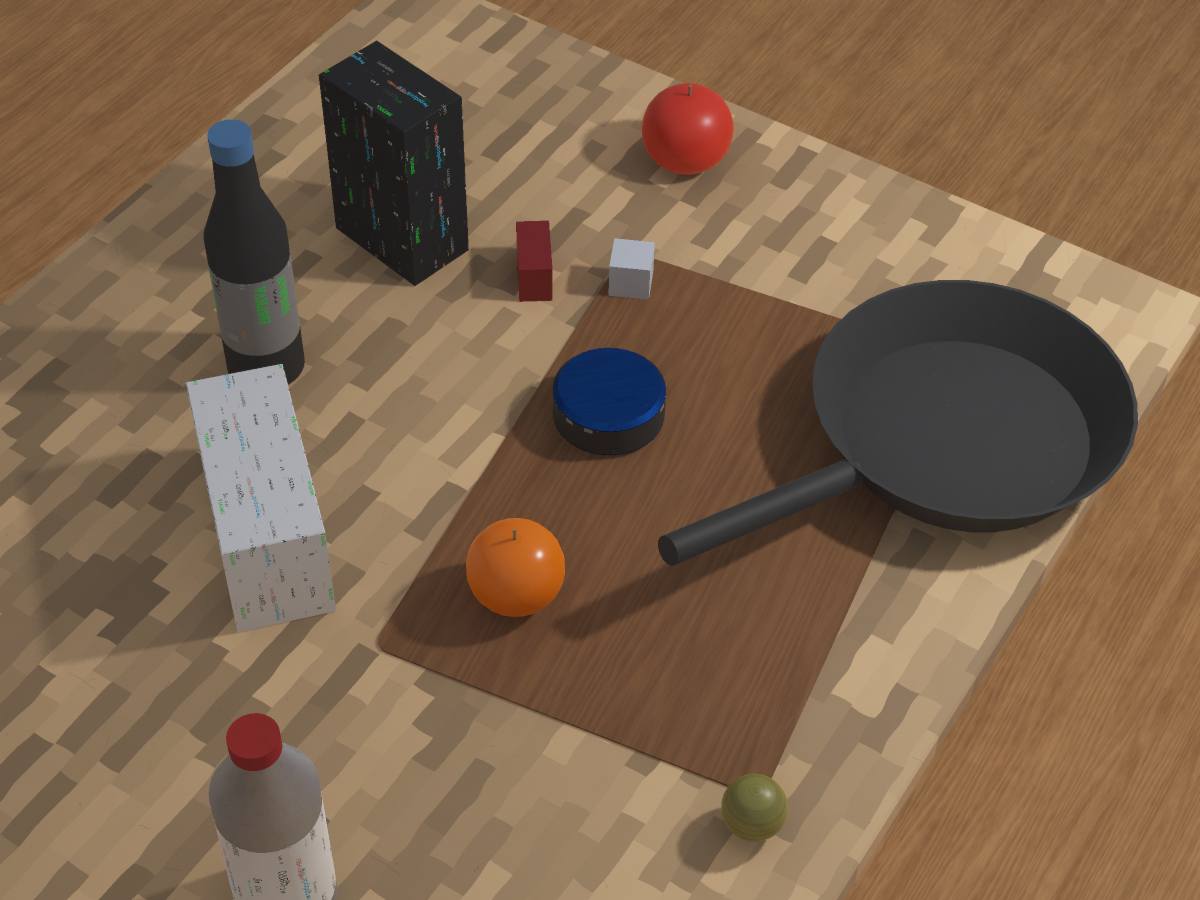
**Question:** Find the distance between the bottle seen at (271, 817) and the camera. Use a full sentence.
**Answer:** The bottle seen at (271, 817) appears at a camera distance of 1.14 m.

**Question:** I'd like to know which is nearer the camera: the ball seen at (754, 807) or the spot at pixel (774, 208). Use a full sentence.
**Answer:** Between the ball seen at (754, 807) and the spot at pixel (774, 208), the lens is nearest to the ball seen at (754, 807).

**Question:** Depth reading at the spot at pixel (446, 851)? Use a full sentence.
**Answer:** The depth of the spot at pixel (446, 851) is 1.29 m.

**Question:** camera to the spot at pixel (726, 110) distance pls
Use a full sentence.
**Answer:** The range from the camera to the spot at pixel (726, 110) is 1.68 m.

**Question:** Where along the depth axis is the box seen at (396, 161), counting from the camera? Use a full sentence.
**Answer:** Measured from the camera, the box seen at (396, 161) is 1.53 m away.

